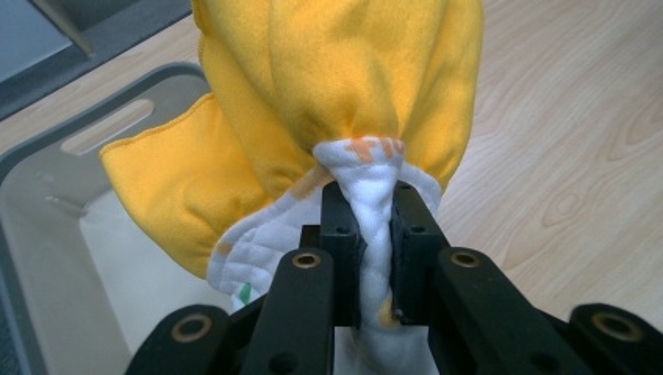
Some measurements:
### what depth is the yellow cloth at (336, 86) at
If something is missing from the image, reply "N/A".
75 millimeters.

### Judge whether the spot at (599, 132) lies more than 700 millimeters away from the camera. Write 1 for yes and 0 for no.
0

